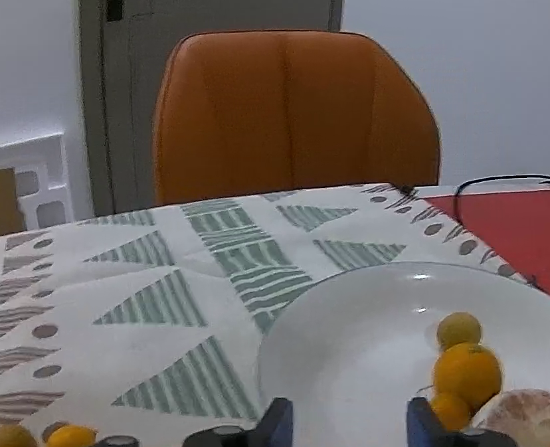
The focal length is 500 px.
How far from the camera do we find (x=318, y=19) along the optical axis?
1673 mm

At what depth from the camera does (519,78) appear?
96.5cm

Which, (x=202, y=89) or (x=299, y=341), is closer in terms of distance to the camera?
(x=299, y=341)

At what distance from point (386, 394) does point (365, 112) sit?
62.9 cm

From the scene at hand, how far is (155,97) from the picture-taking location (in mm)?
1603

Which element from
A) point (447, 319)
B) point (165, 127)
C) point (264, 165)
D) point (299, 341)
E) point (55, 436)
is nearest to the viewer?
point (55, 436)

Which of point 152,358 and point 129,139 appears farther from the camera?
point 129,139

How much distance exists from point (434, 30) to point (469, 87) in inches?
8.56

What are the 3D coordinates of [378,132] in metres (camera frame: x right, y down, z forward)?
(0.170, -0.156, 0.815)

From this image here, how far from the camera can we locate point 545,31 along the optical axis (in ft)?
2.839

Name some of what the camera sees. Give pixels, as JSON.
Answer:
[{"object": "small orange", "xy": [450, 408]}]

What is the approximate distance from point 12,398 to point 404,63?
1.376 meters

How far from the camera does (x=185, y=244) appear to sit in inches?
16.30

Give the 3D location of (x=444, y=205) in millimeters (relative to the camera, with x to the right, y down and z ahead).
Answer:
(186, -23, 528)

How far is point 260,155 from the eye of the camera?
0.760 meters

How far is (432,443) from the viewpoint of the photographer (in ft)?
0.314

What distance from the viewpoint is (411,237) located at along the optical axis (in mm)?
435

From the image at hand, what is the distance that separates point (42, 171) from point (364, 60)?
1190 mm
